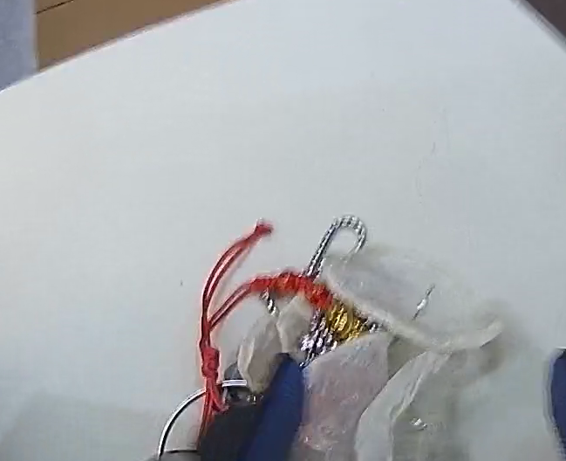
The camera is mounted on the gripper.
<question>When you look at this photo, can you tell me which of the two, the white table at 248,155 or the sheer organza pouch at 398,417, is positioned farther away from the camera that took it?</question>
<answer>the white table</answer>
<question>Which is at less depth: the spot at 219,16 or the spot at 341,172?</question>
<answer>the spot at 341,172</answer>
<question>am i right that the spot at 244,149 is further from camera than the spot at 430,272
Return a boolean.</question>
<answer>true</answer>
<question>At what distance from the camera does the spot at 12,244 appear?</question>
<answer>7.6 in</answer>
